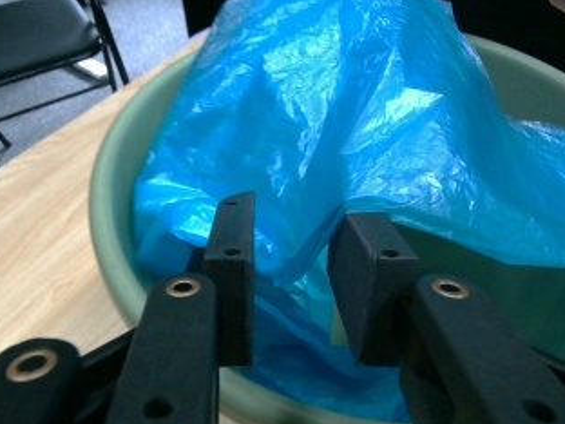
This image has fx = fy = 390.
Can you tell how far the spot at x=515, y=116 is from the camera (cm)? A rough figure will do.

Around 21 cm.

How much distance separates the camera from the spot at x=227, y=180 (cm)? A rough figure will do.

Close to 12 cm.

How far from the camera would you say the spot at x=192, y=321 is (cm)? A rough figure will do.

Around 6 cm.

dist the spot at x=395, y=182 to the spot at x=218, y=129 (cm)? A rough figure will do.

6 cm or so.

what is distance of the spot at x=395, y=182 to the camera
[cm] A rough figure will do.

Roughly 10 cm.

